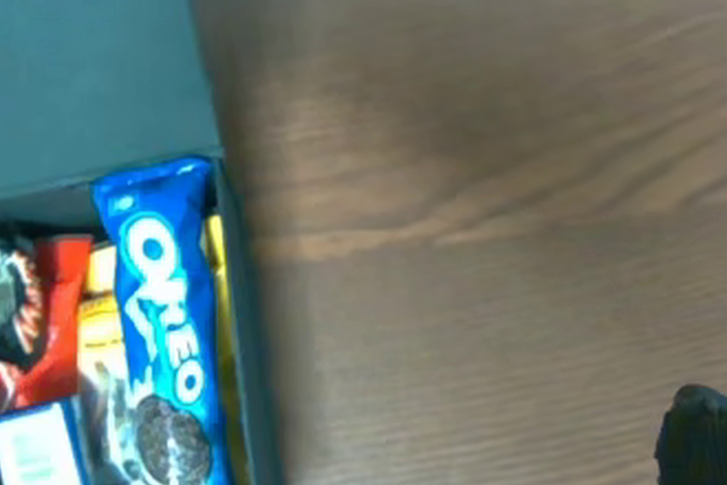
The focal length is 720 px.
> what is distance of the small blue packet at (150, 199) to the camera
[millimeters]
344
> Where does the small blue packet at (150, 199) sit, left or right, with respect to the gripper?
left
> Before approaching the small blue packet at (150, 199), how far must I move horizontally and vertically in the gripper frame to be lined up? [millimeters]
left by 77; down by 79
